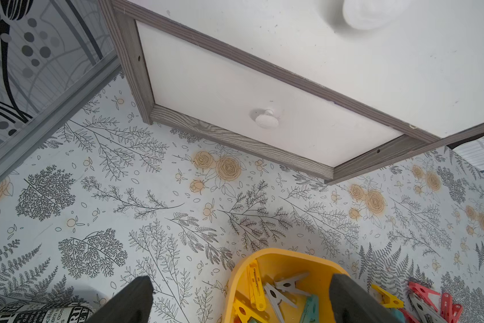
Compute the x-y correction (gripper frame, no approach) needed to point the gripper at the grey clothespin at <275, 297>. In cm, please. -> It's 5.1 cm right and 17.0 cm down in the gripper's frame.
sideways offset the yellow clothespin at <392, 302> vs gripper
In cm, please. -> Best guess: 24.0 cm right.
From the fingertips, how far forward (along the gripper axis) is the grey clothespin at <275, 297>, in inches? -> 4.0 in.
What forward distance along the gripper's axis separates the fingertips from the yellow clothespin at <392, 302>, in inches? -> Roughly 4.8 in.
